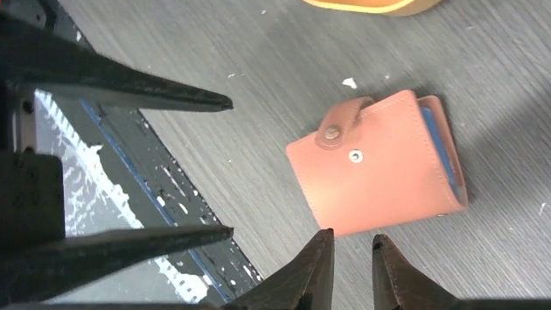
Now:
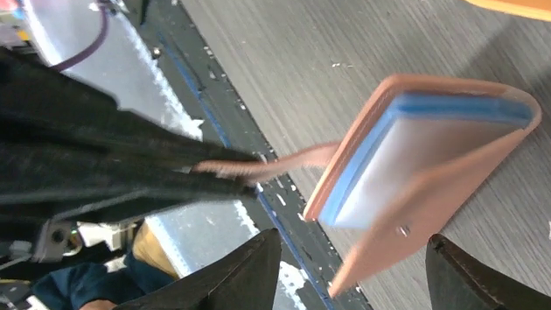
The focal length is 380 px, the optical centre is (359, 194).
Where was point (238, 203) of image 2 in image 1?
[137, 225]
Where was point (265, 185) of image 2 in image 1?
[167, 198]
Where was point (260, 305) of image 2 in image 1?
on the gripper
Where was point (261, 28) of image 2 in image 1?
[166, 53]
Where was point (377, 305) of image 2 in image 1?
hidden
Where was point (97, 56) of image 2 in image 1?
out of view
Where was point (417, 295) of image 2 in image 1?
hidden
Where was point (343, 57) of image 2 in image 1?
[236, 68]
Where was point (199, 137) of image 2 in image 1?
[96, 163]
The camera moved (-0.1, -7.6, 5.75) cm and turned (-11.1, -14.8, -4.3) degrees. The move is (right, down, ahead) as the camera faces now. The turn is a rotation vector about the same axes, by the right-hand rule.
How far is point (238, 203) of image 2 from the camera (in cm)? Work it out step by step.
Match in image 1: (137, 225)
Lens distortion: small
Without the rotation = (137, 225) rotated by (11.1, 14.8, 4.3) degrees = (254, 140)
Parallax in y = 140 - 203 = -63 px
Pixels from centre = 140 - 194 = -54 px
Depth = (focal length · move down - pixels from centre · move ahead) / parallax = (380 · (-7.6) - (-54) · 5.75) / (-63) = (-2888 - (-310.5)) / (-63) = -2577.5 / (-63) = 40.9 cm
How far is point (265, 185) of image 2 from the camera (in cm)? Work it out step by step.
Match in image 1: (167, 198)
Lens distortion: small
Without the rotation = (167, 198) rotated by (11.1, 14.8, 4.3) degrees = (279, 116)
Parallax in y = 116 - 185 = -69 px
Pixels from centre = 116 - 194 = -78 px
Depth = (focal length · move down - pixels from centre · move ahead) / parallax = (380 · (-7.6) - (-78) · 5.75) / (-69) = (-2888 - (-448.5)) / (-69) = -2439.5 / (-69) = 35.4 cm
